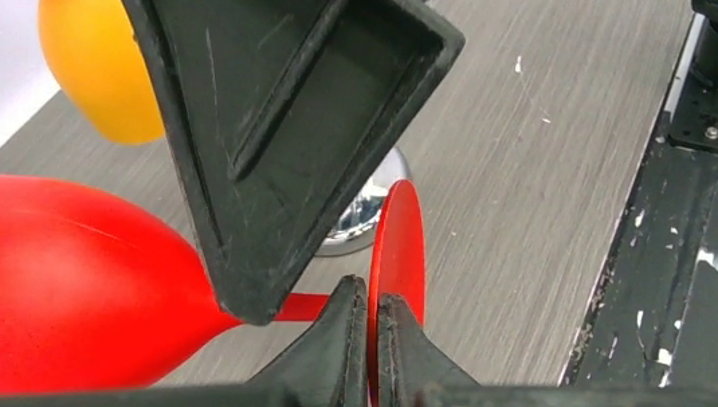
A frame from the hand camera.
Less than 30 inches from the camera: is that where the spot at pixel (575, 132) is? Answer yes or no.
Yes
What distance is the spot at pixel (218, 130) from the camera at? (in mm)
123 millimetres
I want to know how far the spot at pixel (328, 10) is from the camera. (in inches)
4.5 inches
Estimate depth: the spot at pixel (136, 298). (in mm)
166 millimetres
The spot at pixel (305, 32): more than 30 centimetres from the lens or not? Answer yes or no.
No
